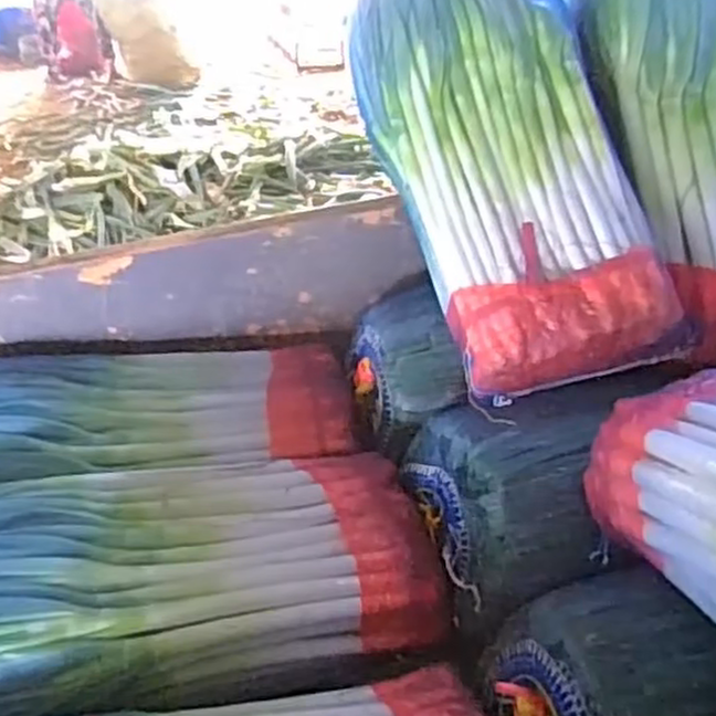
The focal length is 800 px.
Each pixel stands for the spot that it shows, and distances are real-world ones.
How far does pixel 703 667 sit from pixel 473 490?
0.969ft

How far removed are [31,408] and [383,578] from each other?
48.8cm

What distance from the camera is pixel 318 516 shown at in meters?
0.91

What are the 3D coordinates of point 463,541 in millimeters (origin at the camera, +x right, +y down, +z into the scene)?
(116, 202, 873)

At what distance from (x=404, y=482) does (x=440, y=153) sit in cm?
40.3

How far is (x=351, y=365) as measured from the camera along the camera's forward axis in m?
1.20

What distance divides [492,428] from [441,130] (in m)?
0.37

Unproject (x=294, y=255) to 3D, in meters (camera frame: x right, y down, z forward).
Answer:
(-0.093, -0.150, 1.166)

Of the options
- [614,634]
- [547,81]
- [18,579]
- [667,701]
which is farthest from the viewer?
[547,81]

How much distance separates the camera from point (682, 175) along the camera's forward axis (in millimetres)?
1005

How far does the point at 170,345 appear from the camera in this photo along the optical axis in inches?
46.65

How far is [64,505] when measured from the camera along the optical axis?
861 millimetres

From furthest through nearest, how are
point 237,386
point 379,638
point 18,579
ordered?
1. point 237,386
2. point 379,638
3. point 18,579

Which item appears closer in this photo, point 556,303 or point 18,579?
point 18,579

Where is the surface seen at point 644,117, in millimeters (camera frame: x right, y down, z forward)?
(367, -307, 1021)

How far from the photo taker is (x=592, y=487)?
0.80 m

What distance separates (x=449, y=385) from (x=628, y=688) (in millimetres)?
468

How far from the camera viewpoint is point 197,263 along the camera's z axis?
1.13 m

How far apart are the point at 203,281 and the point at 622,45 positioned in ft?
2.11

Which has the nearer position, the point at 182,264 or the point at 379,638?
the point at 379,638

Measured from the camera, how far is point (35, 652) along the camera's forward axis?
729 mm

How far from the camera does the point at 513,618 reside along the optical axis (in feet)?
2.65

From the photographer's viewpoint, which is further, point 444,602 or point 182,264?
point 182,264
